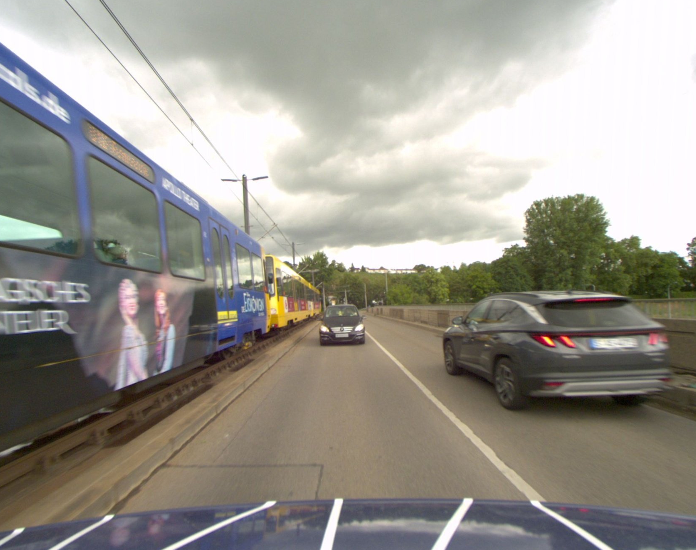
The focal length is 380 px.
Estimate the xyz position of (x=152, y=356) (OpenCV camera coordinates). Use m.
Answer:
(-2.52, 1.05, 4.77)

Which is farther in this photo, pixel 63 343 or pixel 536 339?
pixel 536 339

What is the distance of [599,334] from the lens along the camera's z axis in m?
3.79

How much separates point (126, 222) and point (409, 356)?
26.3ft

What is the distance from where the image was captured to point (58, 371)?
3113 mm

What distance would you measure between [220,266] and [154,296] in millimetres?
3120

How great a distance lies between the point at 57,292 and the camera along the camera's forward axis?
127 inches

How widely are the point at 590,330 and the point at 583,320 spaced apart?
234 millimetres

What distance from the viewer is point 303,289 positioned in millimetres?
25635

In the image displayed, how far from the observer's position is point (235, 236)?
9.57 meters

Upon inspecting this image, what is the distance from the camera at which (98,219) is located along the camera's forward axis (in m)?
7.15

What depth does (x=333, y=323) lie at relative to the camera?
14.9 metres

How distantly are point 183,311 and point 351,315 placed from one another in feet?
36.0

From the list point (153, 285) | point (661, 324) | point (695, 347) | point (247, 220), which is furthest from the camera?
point (247, 220)

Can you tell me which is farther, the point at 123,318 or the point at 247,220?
the point at 247,220

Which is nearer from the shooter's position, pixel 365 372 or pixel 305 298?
pixel 365 372

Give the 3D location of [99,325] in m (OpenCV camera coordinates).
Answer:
(-2.51, 0.50, 3.75)

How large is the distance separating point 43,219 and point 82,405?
429cm

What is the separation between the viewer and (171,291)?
216 inches

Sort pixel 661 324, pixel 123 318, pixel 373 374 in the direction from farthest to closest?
pixel 373 374, pixel 123 318, pixel 661 324

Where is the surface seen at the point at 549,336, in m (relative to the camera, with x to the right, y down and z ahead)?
(2.26, 0.71, 4.32)

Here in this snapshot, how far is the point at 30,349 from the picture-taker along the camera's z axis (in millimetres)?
2865

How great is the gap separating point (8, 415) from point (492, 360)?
5.42 m
